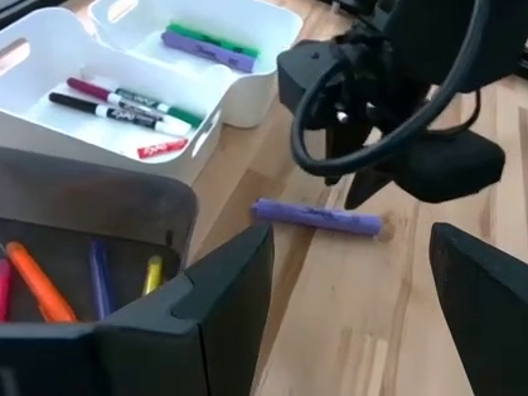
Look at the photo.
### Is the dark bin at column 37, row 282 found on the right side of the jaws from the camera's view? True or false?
false

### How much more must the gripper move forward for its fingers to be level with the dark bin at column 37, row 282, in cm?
Approx. 14.7 cm.

